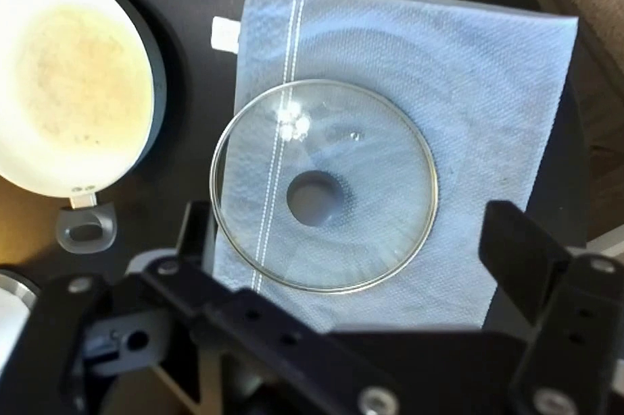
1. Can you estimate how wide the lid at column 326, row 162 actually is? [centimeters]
26.8 cm
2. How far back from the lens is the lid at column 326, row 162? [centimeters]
57.4 cm
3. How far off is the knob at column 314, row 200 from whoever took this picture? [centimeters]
53.3 cm
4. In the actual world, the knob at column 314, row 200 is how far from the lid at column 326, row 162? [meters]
0.061 m
